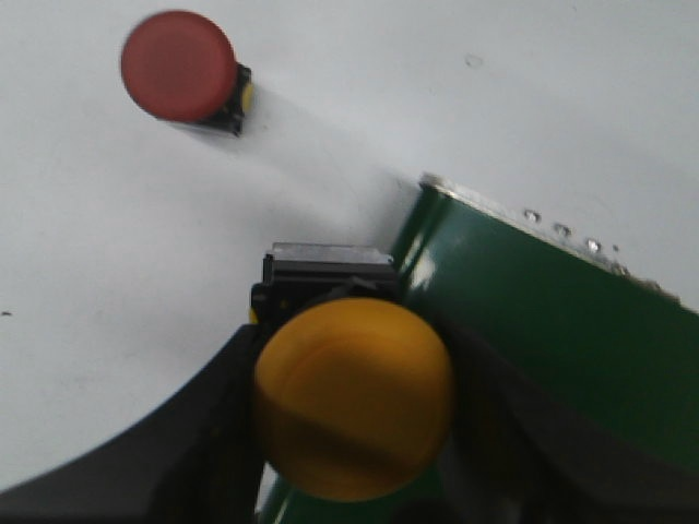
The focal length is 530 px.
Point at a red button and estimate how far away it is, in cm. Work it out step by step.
Position in the image: (178, 59)
Opposite edges: (121, 66), (236, 66)
Apparent size = 236 − 121 = 115 px
Actual size ≈ 3.7 cm
Depth = focal length × actual size / apparent size = 530 × 3.7 / 115 = 17.1 cm
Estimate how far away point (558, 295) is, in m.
0.207
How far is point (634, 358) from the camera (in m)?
0.212
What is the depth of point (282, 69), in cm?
26.0
